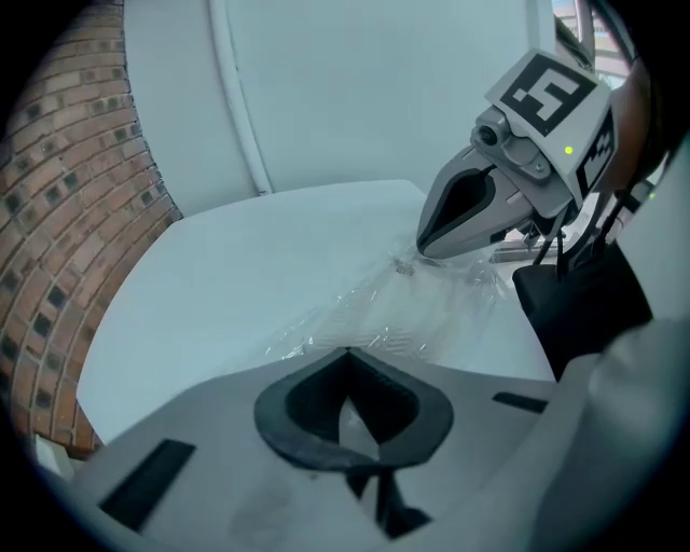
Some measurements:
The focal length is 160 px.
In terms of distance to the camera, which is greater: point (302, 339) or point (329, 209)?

Point (329, 209).

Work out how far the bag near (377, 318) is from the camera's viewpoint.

15.1cm.

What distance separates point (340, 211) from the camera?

29.2cm.

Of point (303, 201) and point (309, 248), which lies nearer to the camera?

Point (309, 248).

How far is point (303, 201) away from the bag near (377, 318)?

30.7cm.

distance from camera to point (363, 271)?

18.9cm.

